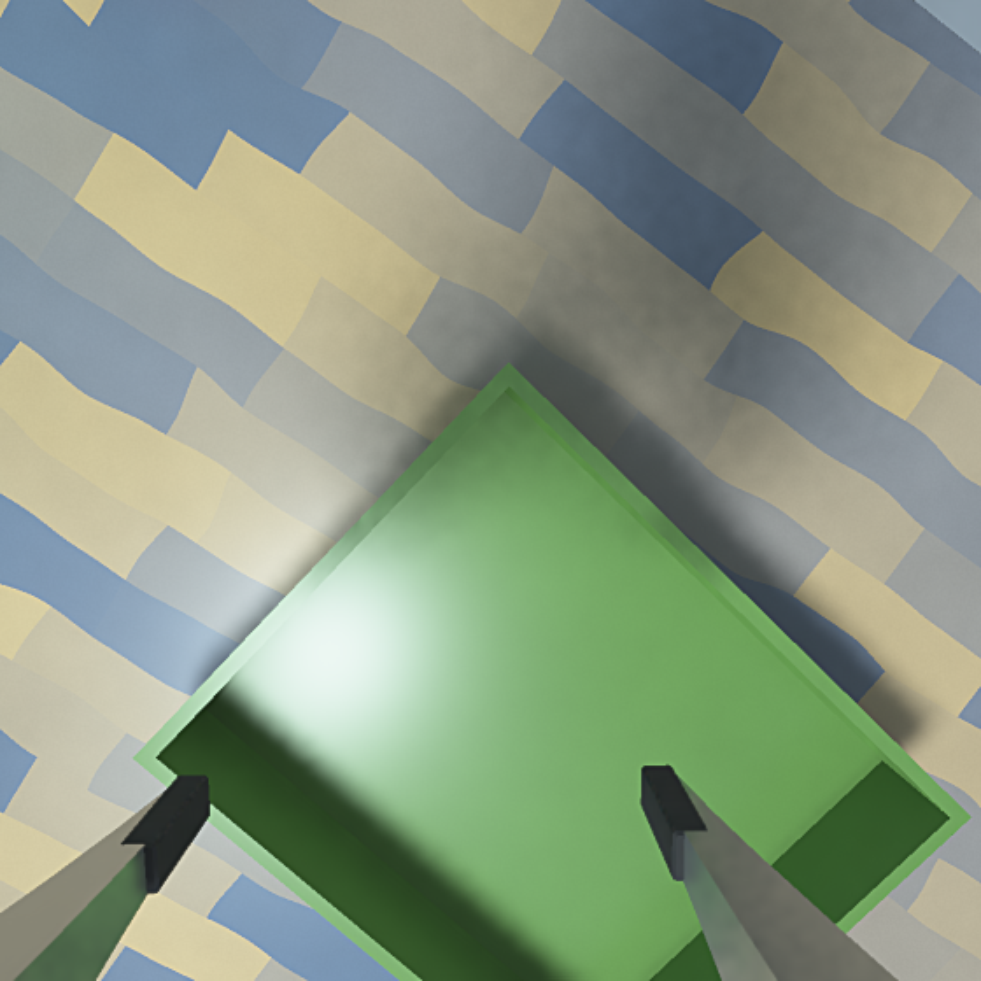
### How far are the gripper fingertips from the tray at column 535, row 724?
0.108 m in a straight line.

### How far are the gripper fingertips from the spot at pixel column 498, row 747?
0.108 m in a straight line.

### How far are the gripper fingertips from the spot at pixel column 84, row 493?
0.162 m in a straight line.

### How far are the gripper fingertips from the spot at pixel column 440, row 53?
0.207 m in a straight line.

